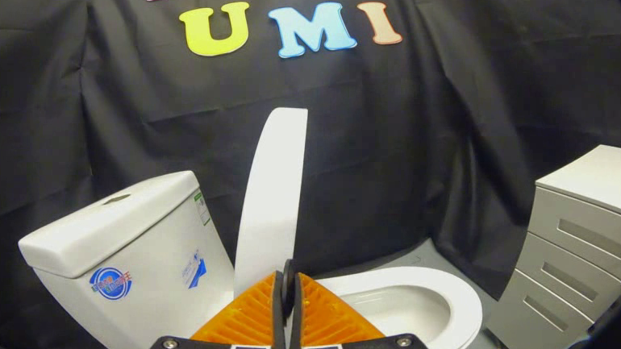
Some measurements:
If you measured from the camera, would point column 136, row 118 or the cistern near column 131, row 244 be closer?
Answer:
The cistern near column 131, row 244 is in front.
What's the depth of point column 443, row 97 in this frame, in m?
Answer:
Close to 1.180 m.
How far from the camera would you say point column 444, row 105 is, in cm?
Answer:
Around 118.2 cm.
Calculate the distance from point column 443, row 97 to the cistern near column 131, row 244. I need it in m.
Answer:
Roughly 1.402 m in a straight line.
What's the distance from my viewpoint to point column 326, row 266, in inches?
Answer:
Point column 326, row 266 sits about 47.7 in away.
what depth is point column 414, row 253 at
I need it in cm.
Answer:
I'd say 125.1 cm.
